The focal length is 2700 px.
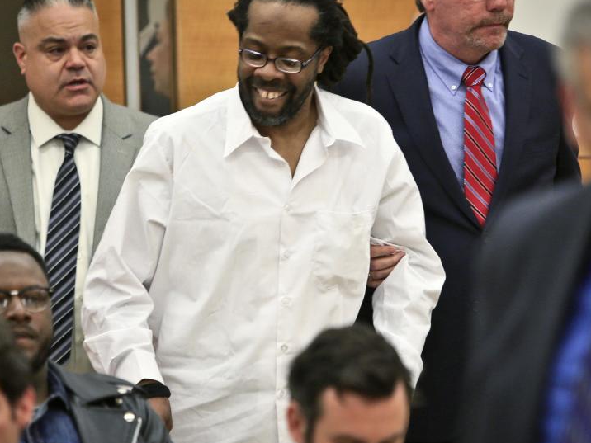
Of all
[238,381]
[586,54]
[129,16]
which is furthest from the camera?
[129,16]

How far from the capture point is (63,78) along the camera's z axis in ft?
23.2

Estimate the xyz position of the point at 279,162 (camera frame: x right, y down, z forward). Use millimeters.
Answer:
(-36, -133, 6043)

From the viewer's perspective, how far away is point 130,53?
370 inches

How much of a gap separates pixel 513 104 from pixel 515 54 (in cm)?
29

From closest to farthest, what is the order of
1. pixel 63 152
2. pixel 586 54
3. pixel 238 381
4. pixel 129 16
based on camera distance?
pixel 586 54
pixel 238 381
pixel 63 152
pixel 129 16

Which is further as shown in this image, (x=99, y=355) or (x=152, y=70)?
(x=152, y=70)

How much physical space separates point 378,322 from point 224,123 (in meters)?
0.57

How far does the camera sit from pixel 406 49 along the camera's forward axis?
23.2 ft

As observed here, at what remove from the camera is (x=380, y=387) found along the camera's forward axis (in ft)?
15.5

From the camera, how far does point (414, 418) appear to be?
671 cm

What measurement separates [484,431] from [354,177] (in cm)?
314

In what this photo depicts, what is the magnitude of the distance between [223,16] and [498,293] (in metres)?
6.29

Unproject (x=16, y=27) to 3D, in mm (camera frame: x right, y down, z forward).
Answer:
(-1032, -719, 9983)

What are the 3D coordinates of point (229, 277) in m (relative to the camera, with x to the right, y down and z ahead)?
(-0.14, 0.12, 5.92)

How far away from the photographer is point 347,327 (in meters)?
4.88

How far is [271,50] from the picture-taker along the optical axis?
6.01m

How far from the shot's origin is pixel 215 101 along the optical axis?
6.22 metres

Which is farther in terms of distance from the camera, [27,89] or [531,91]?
[27,89]

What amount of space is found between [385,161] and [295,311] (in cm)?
51

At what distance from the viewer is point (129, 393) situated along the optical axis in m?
5.61

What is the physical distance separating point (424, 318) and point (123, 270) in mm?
715

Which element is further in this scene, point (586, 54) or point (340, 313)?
point (340, 313)
